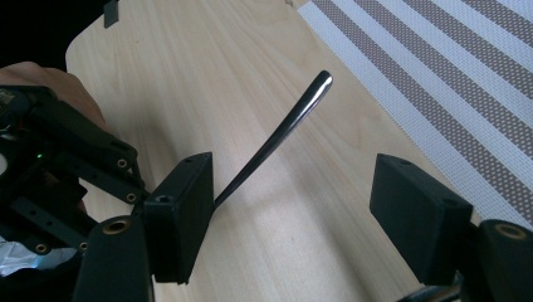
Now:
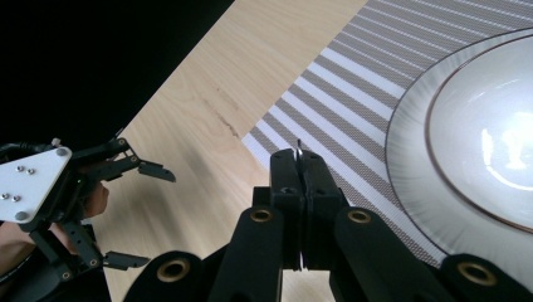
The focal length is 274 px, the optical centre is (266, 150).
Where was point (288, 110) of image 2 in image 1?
out of view
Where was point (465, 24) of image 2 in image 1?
out of view
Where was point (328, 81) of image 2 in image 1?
out of view
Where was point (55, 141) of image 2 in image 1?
moved
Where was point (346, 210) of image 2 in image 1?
on the gripper
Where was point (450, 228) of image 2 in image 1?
out of view
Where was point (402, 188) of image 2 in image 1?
out of view
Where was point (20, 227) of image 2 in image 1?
out of view
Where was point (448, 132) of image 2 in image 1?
out of view
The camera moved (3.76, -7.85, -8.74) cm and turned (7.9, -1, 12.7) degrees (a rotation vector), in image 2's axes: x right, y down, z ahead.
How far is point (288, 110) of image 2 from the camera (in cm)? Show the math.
In image 1: out of view, so can't triangulate
Depth ≈ 31.6 cm
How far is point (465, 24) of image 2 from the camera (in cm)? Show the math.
In image 1: out of view, so can't triangulate
Depth ≈ 25.3 cm
